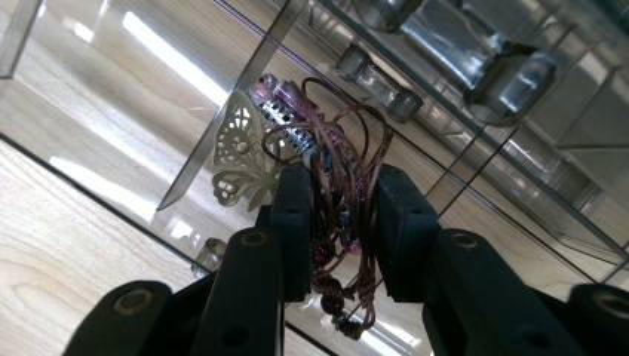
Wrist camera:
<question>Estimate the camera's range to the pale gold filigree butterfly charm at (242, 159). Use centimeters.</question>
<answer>It's roughly 12.3 centimeters from the lens.</answer>
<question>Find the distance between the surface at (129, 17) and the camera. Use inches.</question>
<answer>Roughly 5.2 inches.</answer>
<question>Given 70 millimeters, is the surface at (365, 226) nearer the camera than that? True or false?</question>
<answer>False.</answer>
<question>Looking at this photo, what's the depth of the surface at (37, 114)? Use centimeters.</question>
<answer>Approximately 13.7 centimeters.</answer>
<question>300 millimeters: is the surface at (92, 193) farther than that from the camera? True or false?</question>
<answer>False.</answer>
